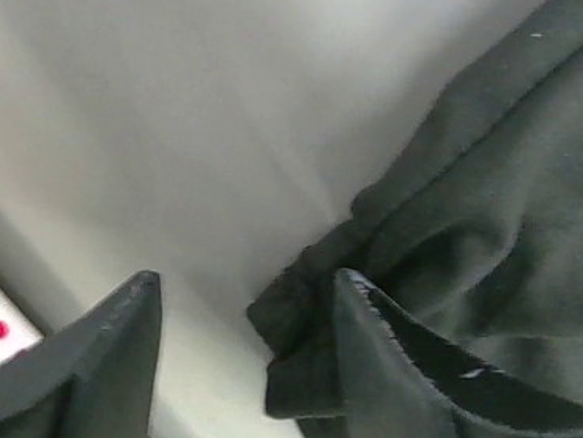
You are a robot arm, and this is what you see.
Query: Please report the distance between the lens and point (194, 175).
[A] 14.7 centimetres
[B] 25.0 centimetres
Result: A
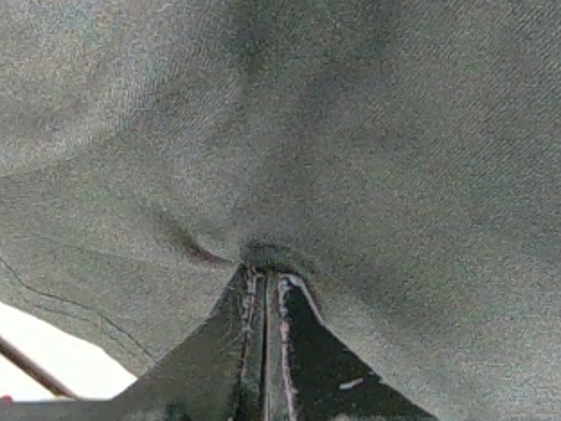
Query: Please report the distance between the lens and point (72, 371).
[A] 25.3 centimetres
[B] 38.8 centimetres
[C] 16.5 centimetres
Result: A
